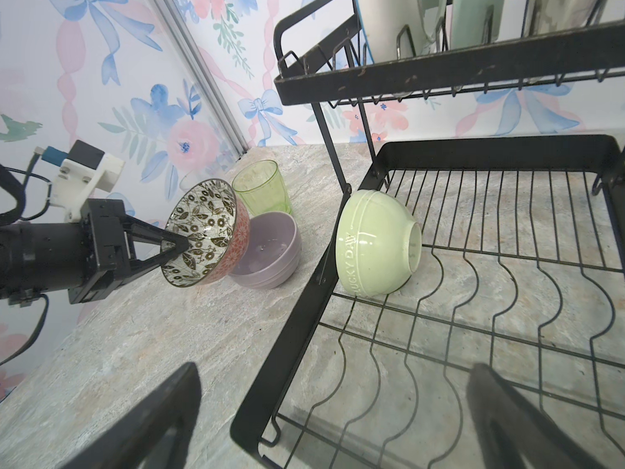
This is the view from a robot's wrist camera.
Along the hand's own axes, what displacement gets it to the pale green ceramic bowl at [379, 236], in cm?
Go 4.6 centimeters right, 4.7 centimeters down and 16.9 centimeters forward.

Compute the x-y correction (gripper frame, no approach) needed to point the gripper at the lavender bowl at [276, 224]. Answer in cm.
The sideways and vertical offset from the gripper's axis to the lavender bowl at [276, 224] is 8.2 centimeters left and 11.1 centimeters down.

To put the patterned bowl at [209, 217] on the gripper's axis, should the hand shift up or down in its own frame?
In the gripper's frame, pointing straight at the patterned bowl at [209, 217] requires the gripper to move down.

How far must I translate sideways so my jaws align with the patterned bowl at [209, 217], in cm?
My estimate is 16.0 centimeters left.

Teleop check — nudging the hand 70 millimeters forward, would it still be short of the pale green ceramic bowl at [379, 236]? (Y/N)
Y.

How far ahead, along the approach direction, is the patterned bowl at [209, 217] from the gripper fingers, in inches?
It's 10.8 inches.

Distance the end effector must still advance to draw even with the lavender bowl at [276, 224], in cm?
Roughly 31.5 centimeters ahead of the tips.

